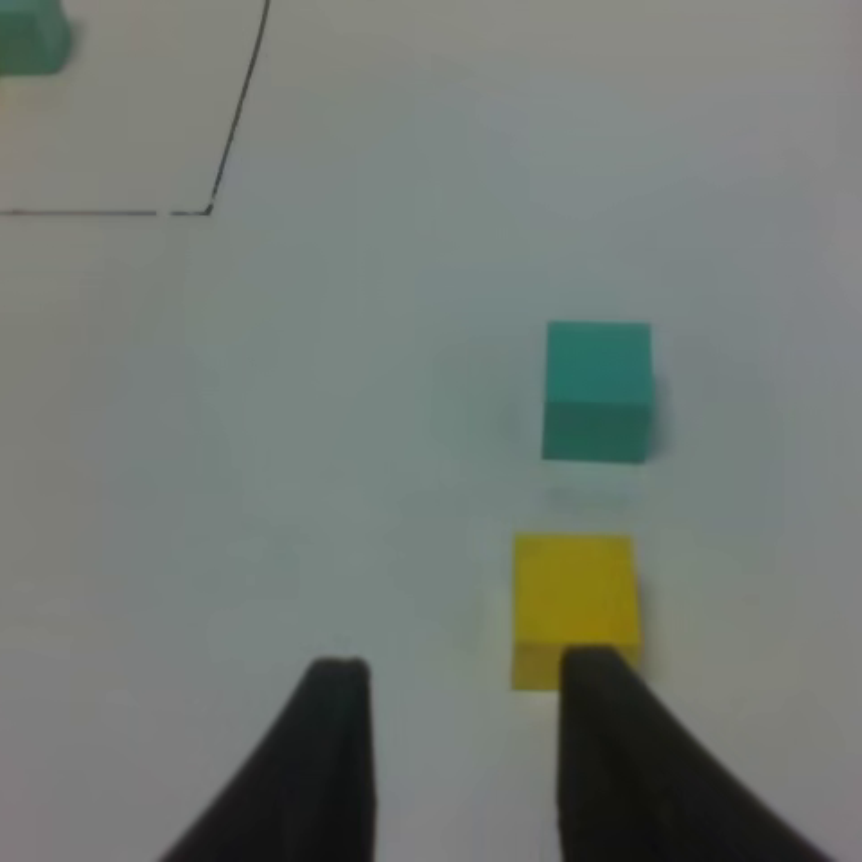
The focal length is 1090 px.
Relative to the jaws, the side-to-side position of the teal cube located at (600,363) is 3.0 inches right.
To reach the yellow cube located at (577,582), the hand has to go right.
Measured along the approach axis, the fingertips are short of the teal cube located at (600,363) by 11.5 inches.
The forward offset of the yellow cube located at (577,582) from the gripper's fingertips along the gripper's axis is 8.5 inches.
